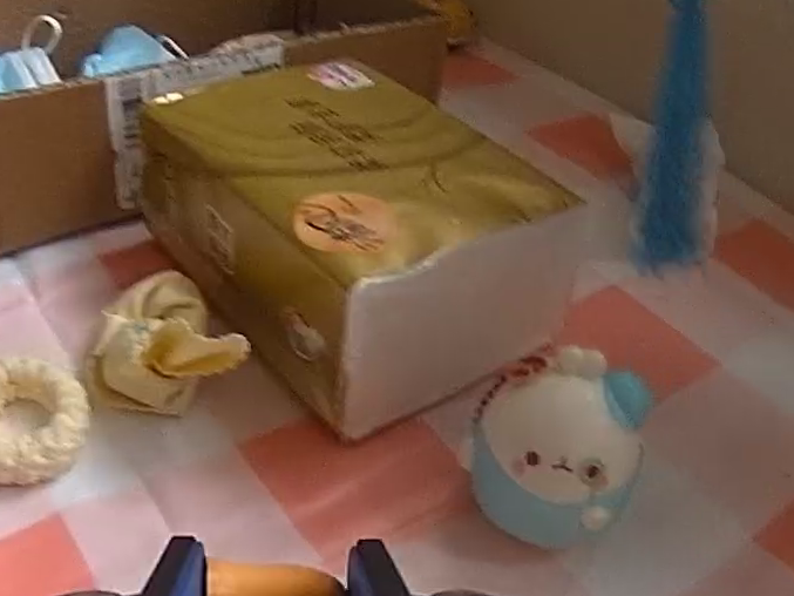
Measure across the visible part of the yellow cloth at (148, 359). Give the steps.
Physical size ≈ 4.4 cm
Edges: (102, 404), (205, 305)
Apparent size = √((205 − 102)² + (404 − 305)²) = 143 px
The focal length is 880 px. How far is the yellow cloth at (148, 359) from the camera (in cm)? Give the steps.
Depth = focal length × physical size / apparent size = 880 × 4.4 / 143 = 27.1 cm
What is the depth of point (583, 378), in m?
0.21
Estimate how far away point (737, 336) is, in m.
0.30
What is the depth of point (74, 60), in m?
0.42
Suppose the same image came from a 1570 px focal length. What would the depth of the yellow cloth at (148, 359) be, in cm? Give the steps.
Depth = focal length × physical size / apparent size = 1570 × 4.4 / 143 = 48.3 cm
